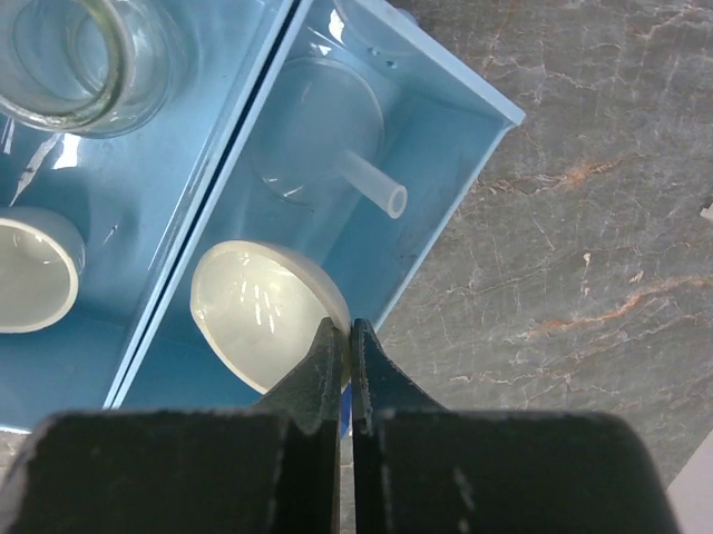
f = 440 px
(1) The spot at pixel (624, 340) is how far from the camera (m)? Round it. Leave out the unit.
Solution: 0.31
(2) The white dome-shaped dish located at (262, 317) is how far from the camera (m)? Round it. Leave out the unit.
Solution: 0.16
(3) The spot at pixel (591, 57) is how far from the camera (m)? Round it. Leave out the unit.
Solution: 0.21
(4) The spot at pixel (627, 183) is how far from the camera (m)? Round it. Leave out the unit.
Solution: 0.25
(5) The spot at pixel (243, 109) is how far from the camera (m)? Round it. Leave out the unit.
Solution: 0.12
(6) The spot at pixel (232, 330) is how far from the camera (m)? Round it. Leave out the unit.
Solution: 0.16
